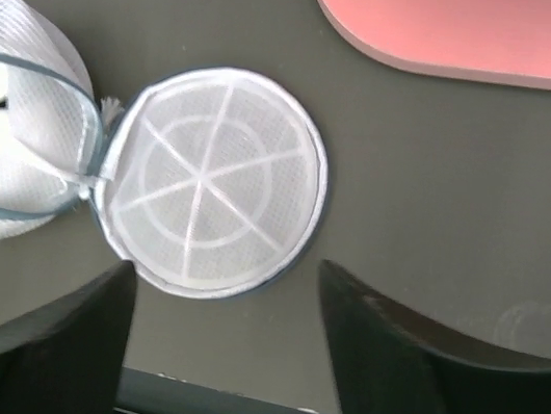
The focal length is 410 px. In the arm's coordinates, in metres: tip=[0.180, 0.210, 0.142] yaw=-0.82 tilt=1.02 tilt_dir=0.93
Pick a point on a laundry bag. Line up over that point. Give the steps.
Laundry bag: at (201, 179)
Spot straight below the gripper: (281, 267)
Offset right in the picture ~ -0.052 m
Offset up in the picture ~ 0.059 m
Picture right, in the arm's axes = (cos(yaw), sin(yaw)) = (cos(-0.82), sin(-0.82)) = (0.682, -0.731)
Picture up, in the arm's axes = (-sin(yaw), cos(yaw)) = (0.731, 0.682)
Move = offset right * picture right + offset up * picture up = -0.052 * (0.682, -0.731) + 0.059 * (0.731, 0.682) = (0.008, 0.078) m
Goal = tip + move = (0.180, 0.210) + (0.008, 0.078) = (0.188, 0.288) m
Distance to move = sqrt(0.008**2 + 0.078**2) = 0.078 m
Lined up already (within 0.02 m)? 0.078 >= 0.02, so no
